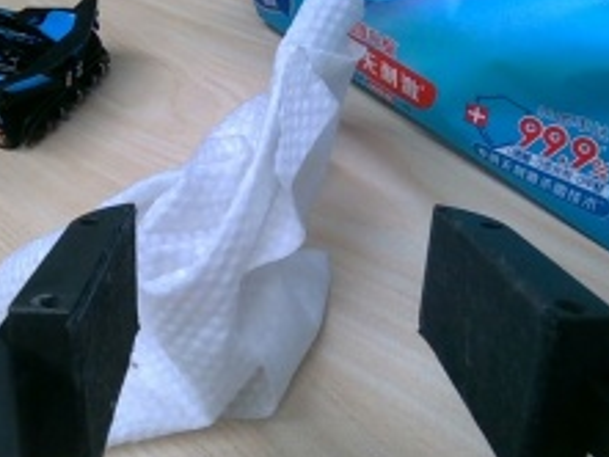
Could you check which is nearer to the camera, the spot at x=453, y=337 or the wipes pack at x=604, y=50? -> the spot at x=453, y=337
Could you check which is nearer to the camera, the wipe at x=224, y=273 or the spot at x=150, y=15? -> the wipe at x=224, y=273
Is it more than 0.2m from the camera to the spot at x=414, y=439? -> no
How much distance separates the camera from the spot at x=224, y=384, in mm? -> about 142mm
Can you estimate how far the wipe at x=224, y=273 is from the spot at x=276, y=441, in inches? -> about 1.9in
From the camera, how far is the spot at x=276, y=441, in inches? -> about 5.9in
